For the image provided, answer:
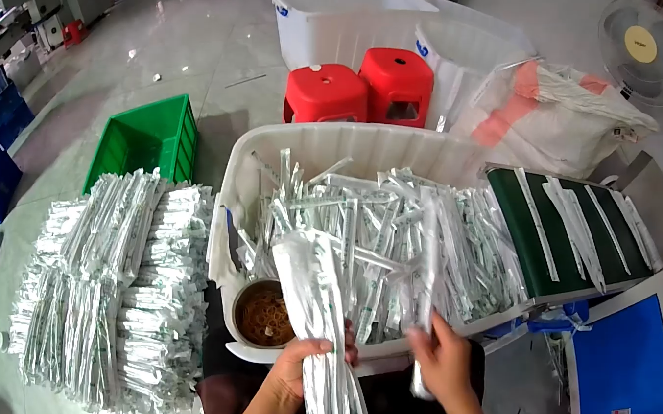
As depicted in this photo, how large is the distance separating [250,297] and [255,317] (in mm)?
44

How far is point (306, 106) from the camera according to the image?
3.139 feet

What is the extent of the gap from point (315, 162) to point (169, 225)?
0.402 metres

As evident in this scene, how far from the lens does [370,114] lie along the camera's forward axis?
3.814 ft

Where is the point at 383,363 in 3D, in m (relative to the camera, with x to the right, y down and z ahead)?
(0.163, 0.473, 0.818)

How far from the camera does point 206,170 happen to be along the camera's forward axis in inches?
45.40

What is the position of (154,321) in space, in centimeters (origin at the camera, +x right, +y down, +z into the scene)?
(-34.4, 20.9, 47.7)

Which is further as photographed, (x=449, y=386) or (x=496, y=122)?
(x=496, y=122)

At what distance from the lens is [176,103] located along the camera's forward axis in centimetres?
106.8

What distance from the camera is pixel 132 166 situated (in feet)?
3.846

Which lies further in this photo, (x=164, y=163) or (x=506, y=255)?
(x=164, y=163)

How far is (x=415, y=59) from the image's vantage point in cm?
111.3

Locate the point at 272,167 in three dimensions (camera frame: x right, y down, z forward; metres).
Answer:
(-0.145, -0.100, 0.730)

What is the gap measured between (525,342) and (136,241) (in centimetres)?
123.4

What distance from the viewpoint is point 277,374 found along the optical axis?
32.2 centimetres

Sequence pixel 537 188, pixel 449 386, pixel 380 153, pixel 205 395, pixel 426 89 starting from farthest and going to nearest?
pixel 426 89 → pixel 380 153 → pixel 537 188 → pixel 205 395 → pixel 449 386

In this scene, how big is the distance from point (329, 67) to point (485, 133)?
23.93 inches

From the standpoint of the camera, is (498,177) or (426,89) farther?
(426,89)

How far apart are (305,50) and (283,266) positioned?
126.4cm

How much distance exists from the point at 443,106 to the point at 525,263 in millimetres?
849

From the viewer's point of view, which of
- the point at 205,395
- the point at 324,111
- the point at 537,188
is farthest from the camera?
the point at 324,111

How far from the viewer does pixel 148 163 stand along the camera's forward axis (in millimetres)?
1167

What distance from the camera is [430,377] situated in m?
0.295
